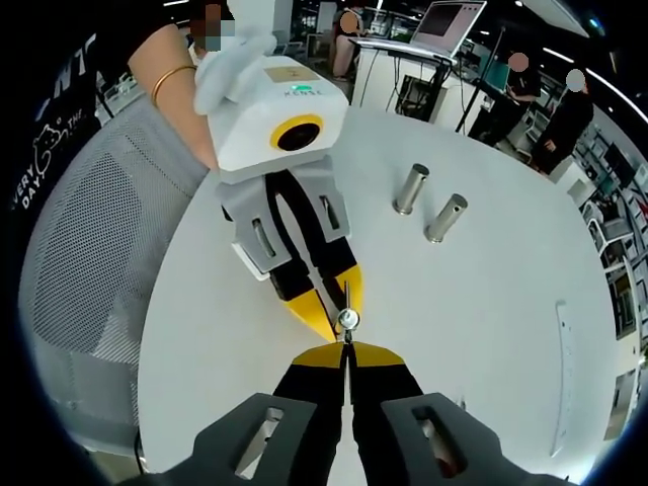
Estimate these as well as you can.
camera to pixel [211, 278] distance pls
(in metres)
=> That's 0.184 metres.
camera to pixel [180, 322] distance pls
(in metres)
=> That's 0.157 metres.
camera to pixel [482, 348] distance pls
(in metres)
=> That's 0.173 metres.
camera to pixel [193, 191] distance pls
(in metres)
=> That's 0.254 metres.
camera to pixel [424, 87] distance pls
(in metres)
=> That's 1.902 metres.
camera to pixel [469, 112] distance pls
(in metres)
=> That's 1.365 metres.
